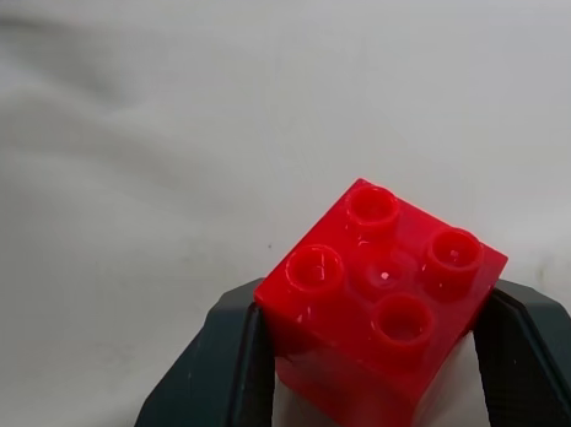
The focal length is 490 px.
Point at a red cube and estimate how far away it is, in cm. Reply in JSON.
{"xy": [373, 297], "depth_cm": 8.1}
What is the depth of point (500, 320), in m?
0.085
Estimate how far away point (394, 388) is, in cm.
7.2
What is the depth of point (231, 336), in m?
0.074
